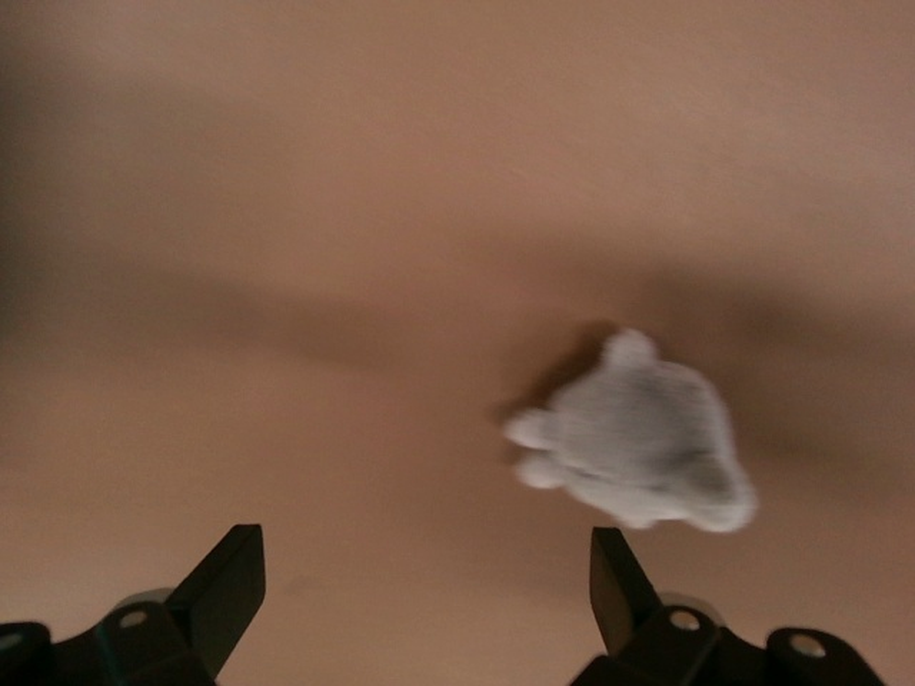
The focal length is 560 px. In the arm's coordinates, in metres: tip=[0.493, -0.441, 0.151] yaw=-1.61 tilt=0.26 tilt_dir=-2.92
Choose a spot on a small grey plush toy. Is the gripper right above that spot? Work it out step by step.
Small grey plush toy: pixel (634, 436)
Spot straight below the gripper: (423, 365)
Error right in the picture ≈ 0.108 m
Error up in the picture ≈ -0.027 m
Picture right, in the arm's axes = (cos(yaw), sin(yaw)) = (cos(-1.61), sin(-1.61)) = (-0.039, -0.999)
Picture up, in the arm's axes = (-sin(yaw), cos(yaw)) = (0.999, -0.039)
Move = error right × picture right + error up × picture up = 0.108 × (-0.039, -0.999) + (-0.027) × (0.999, -0.039) = (-0.031, -0.107) m
New position = tip + move = (0.493, -0.441) + (-0.031, -0.107) = (0.462, -0.548) m
Length of the move = √((-0.031)² + (-0.107)²) = 0.111 m
Lined up (within 0.02 m)? 0.111 ≥ 0.02, so no
